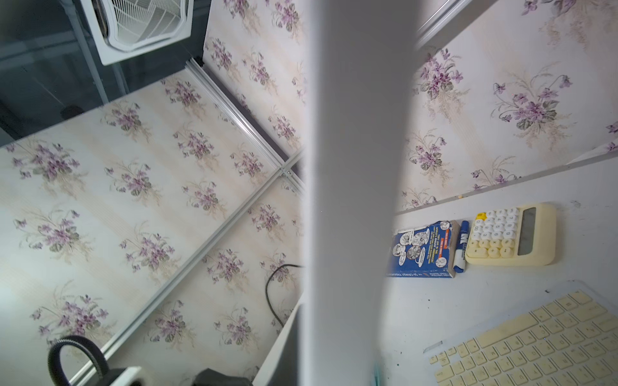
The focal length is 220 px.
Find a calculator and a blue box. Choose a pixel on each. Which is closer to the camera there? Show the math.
Calculator: pixel (511, 235), depth ≈ 38.9 cm
Blue box: pixel (423, 247), depth ≈ 51.7 cm
Depths: 38.9 < 51.7
Closer: calculator
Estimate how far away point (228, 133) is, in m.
0.938
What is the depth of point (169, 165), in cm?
78.4
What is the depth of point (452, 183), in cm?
64.5
